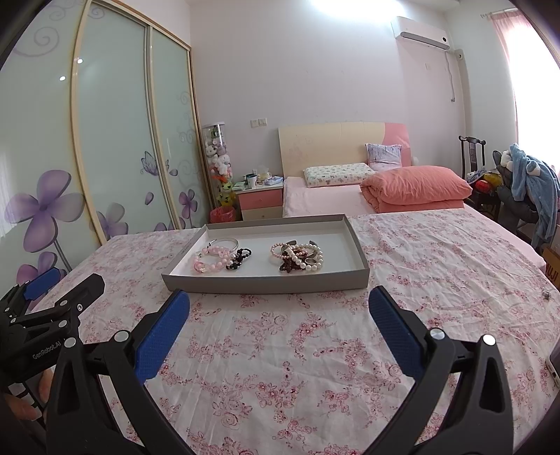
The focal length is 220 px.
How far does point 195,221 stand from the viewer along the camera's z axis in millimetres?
2038

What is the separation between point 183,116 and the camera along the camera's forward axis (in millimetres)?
1825

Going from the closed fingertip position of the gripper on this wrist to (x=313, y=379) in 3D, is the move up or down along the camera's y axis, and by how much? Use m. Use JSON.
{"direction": "down", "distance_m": 0.115}

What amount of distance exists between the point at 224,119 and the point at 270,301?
231.8 cm

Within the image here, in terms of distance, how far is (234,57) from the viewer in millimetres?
1809

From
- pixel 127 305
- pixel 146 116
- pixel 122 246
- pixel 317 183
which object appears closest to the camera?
pixel 127 305

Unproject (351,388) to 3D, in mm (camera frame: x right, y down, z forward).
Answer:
(68, 154, 155)

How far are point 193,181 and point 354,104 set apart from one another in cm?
190.5

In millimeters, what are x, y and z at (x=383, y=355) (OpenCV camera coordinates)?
(111, 137, 181)

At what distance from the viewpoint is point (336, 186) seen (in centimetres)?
181.9

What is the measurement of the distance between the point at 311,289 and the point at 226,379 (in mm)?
166

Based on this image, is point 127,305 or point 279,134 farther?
point 279,134

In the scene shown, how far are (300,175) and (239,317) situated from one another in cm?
211.7

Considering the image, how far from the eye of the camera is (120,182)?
1.054 metres

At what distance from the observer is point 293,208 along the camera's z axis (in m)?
1.483

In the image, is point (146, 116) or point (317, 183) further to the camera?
point (317, 183)

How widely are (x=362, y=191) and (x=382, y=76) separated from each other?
60.51 inches

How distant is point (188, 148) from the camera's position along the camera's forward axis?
6.366ft

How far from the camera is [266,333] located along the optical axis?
0.785ft

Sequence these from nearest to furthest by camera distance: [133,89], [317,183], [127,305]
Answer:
[127,305] < [133,89] < [317,183]

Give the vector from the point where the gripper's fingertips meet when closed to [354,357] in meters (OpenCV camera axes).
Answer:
(0.078, 0.101, 0.059)

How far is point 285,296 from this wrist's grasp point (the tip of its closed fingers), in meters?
0.180

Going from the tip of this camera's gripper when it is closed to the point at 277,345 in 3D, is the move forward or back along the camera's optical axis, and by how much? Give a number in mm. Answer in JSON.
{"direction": "forward", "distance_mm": 91}

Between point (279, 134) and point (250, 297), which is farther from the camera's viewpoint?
point (279, 134)

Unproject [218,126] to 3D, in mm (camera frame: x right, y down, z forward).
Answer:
(-634, -1039, 1992)

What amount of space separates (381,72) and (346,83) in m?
0.485

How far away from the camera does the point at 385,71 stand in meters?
1.766
